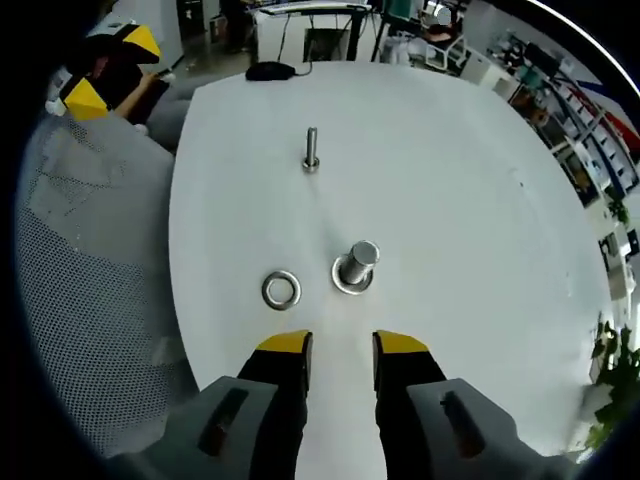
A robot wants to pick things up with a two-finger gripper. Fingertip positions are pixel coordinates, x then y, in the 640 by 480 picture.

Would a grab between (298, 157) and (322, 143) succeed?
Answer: Yes

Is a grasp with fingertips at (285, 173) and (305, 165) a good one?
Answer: No

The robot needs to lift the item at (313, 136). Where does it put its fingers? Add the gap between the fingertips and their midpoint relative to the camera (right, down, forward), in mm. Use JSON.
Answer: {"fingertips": [[291, 155], [332, 146]], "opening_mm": 47, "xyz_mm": [-25, -94, 211]}

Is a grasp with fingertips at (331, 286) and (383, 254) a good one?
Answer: Yes

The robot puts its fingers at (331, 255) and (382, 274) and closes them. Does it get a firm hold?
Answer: Yes

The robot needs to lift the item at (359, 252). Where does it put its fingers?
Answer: [[336, 251], [379, 280]]

